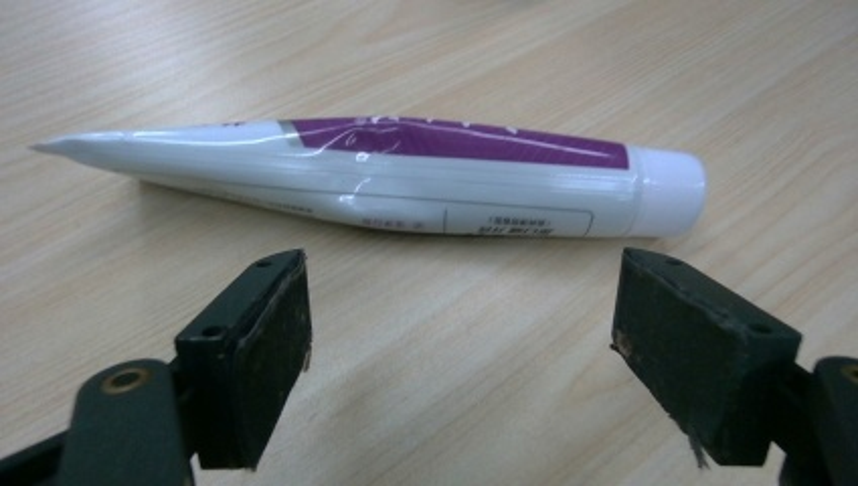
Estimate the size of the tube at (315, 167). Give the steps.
Actual size ≈ 20.5 cm
Edge pixels: (35, 146), (703, 197)
Size in the image = √((703 - 35)² + (197 - 146)²) = 670 px
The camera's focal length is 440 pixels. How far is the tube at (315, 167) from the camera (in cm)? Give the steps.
Depth = focal length × actual size / size in the image = 440 × 20.5 / 670 = 13.5 cm
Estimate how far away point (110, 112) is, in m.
0.187
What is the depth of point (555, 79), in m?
0.195
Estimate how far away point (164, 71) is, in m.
0.202
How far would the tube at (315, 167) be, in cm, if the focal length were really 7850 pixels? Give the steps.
Depth = focal length × actual size / size in the image = 7850 × 20.5 / 670 = 240.2 cm
